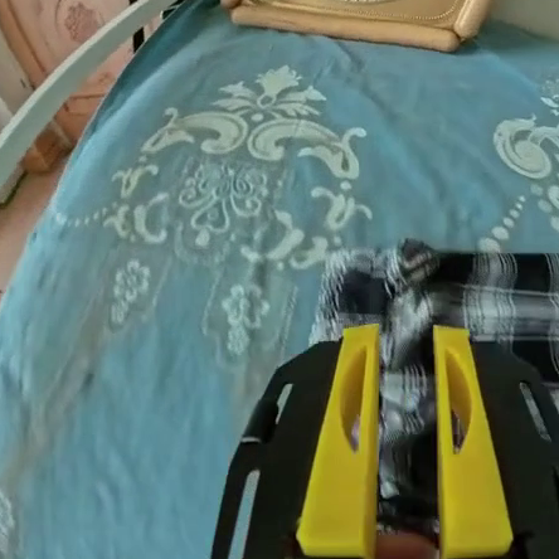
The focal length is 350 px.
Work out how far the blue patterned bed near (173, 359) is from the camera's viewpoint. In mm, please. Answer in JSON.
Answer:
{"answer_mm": 329}
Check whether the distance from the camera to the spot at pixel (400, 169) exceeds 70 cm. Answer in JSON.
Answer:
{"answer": false}
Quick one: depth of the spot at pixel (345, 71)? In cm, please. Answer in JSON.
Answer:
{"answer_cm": 48.3}
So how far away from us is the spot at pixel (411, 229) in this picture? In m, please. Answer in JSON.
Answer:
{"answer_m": 0.344}
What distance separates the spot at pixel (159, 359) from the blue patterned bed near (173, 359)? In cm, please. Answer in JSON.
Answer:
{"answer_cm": 1.5}
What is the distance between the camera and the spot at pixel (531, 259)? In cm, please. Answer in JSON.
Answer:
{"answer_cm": 29.4}
